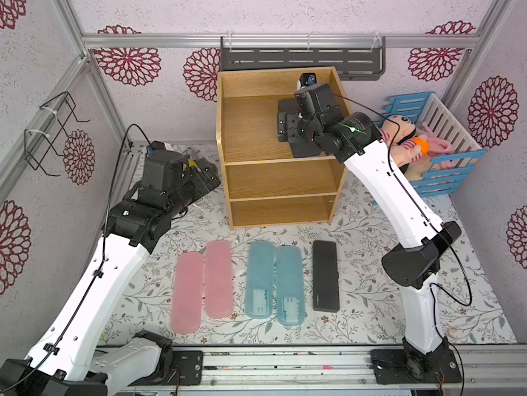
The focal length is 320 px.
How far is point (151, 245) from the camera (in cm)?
50.1
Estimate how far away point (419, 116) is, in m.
1.182
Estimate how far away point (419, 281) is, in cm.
54.8
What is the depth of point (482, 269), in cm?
91.5
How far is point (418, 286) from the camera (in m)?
0.551
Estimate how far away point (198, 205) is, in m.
1.046
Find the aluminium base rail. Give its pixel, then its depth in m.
(314, 371), 0.761 m
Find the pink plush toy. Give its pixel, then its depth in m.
(437, 146), 1.047 m
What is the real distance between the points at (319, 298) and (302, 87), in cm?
55.9
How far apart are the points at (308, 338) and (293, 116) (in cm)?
55.6
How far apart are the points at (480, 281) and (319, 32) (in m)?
0.857
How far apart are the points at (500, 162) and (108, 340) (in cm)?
116.9
